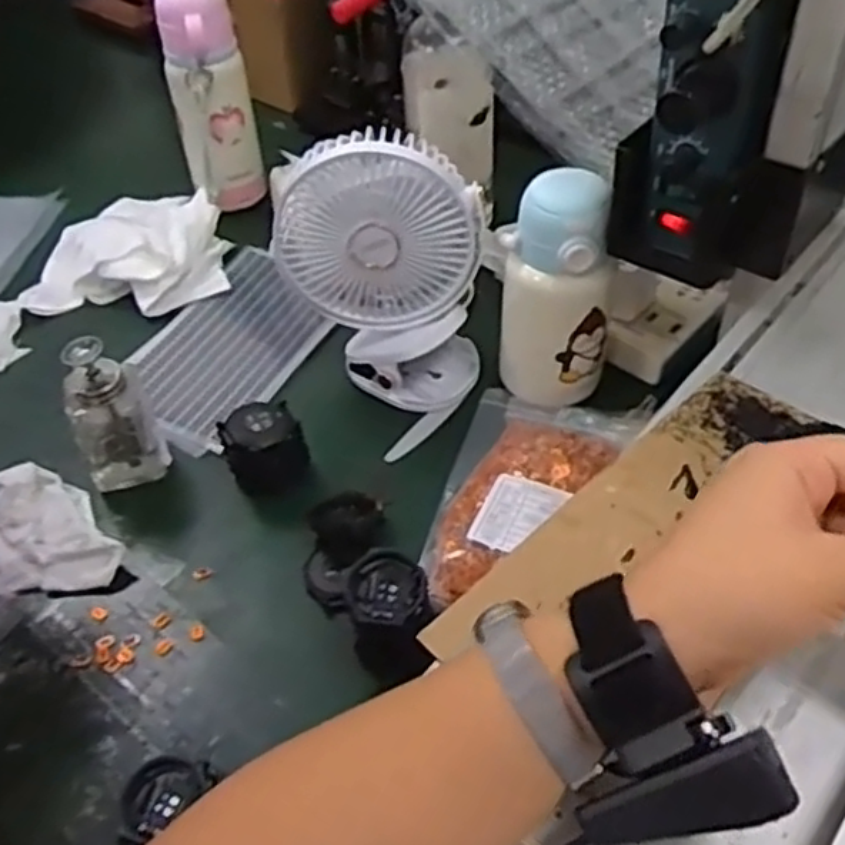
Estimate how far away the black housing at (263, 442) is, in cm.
66.8
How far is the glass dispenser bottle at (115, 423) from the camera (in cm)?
65.3
